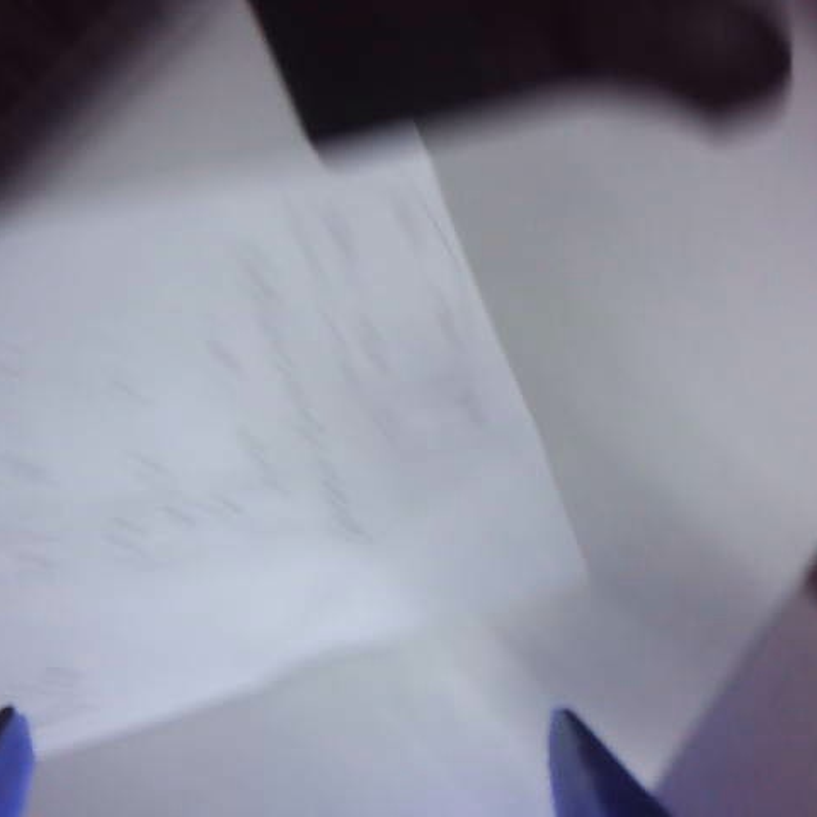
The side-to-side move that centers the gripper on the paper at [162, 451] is 7.3cm left.
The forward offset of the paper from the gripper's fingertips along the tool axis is 20.1cm.
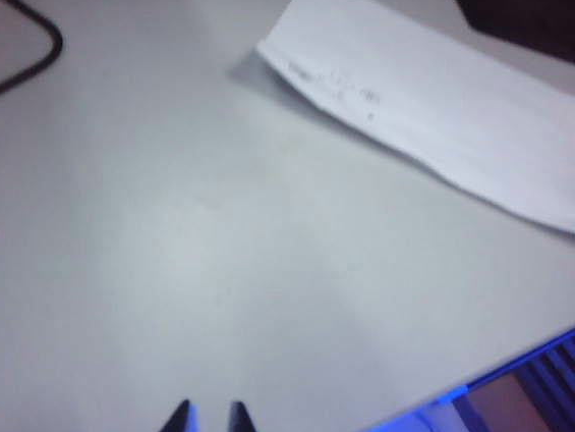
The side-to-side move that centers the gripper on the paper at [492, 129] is 18.4cm right.
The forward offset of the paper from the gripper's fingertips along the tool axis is 28.0cm.
